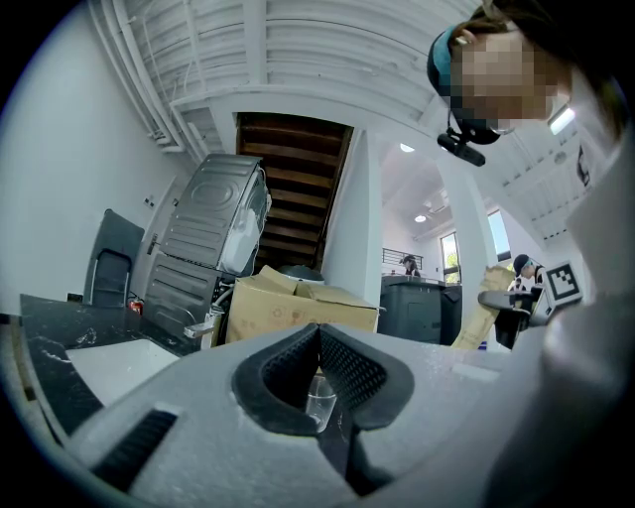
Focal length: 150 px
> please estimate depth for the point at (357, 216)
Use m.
~1.112 metres.
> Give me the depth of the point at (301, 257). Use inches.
~104.0 inches.
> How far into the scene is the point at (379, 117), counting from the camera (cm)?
~104.5 centimetres.
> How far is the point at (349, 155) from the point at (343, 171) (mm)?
~189 millimetres.
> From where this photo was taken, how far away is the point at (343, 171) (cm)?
~158.3 centimetres.
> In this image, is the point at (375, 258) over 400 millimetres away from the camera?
Yes.
